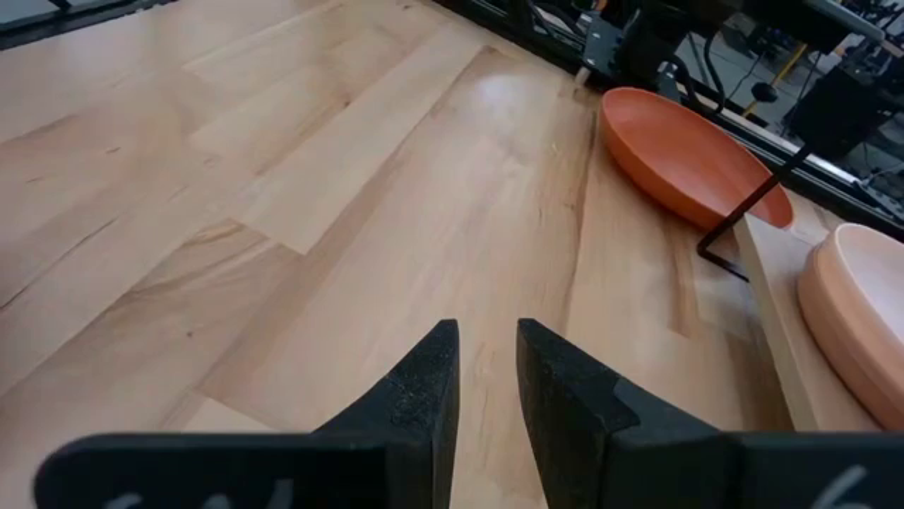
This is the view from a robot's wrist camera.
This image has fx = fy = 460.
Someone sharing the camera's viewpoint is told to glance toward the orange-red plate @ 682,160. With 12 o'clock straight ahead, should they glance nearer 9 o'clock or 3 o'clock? 3 o'clock
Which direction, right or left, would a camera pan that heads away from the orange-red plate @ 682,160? left
